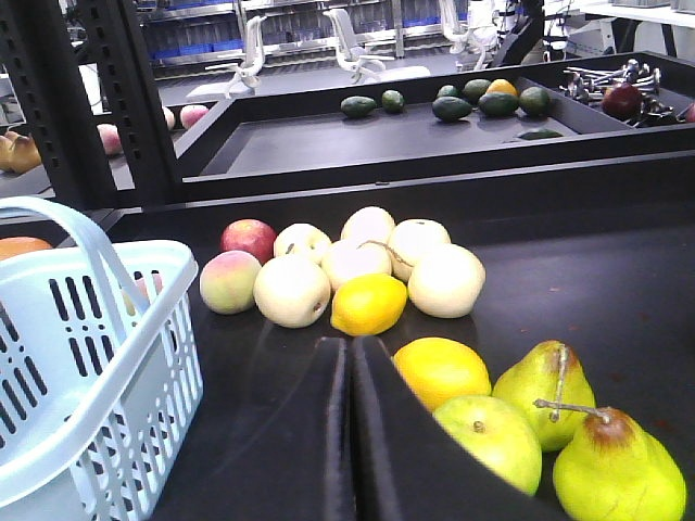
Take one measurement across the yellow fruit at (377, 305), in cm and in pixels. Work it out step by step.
Physical span ≈ 7.7 cm
Edges: (332, 305), (404, 305)
Span in pixels = 404 - 332 = 72 px
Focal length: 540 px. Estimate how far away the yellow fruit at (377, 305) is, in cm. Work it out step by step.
Distance from the camera = focal length · physical span / span in pixels = 540 · 7.7 / 72 = 57.8 cm
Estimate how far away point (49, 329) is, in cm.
52.3
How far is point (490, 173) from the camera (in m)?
0.796
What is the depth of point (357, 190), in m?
0.801
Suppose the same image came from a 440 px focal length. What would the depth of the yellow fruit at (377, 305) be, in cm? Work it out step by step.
Distance from the camera = focal length · physical span / span in pixels = 440 · 7.7 / 72 = 47.1 cm
